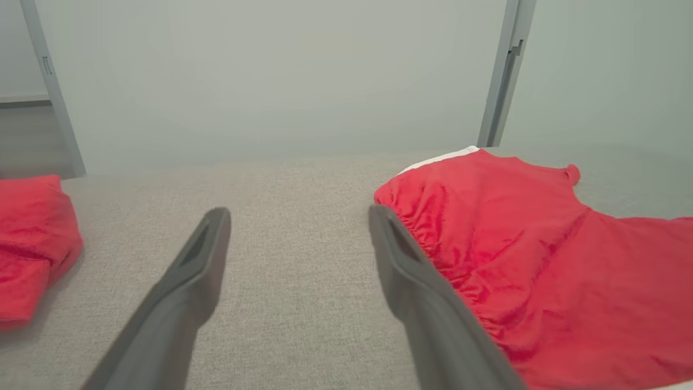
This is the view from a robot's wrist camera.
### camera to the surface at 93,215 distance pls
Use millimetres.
350 mm from the camera.

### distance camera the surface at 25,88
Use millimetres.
2198 mm.

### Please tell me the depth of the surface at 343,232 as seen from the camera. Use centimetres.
About 33.3 cm from the camera.

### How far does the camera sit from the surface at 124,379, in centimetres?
Somewhere near 5.3 cm.

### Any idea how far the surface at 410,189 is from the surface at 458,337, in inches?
It's about 11.5 in.

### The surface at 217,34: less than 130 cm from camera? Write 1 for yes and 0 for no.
1

